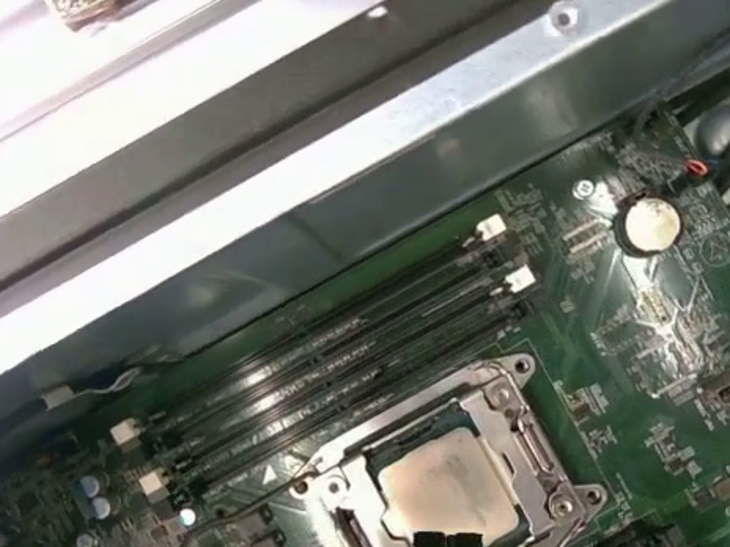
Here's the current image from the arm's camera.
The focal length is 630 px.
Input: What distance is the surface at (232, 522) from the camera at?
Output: 23.1 cm
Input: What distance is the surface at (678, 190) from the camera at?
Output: 22.7 cm
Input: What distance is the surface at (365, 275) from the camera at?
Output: 23.3 cm
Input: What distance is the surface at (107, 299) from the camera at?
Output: 8.8 cm
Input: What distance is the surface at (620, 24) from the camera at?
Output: 8.6 cm
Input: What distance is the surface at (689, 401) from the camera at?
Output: 22.2 cm
